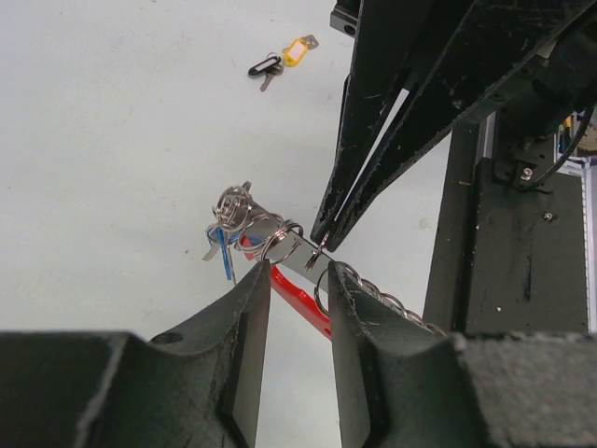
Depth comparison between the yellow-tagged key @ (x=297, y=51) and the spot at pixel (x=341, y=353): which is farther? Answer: the yellow-tagged key @ (x=297, y=51)
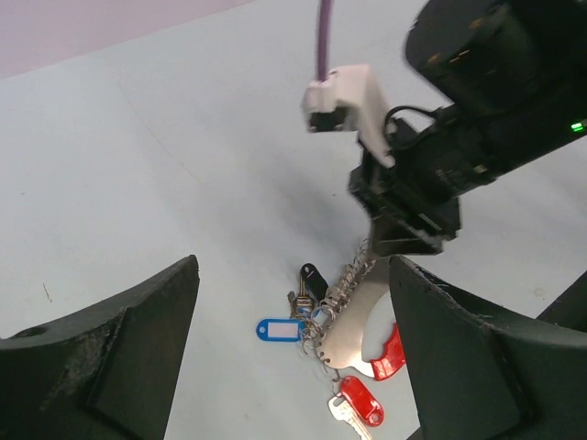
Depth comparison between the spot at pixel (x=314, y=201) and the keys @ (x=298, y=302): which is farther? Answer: the spot at pixel (x=314, y=201)
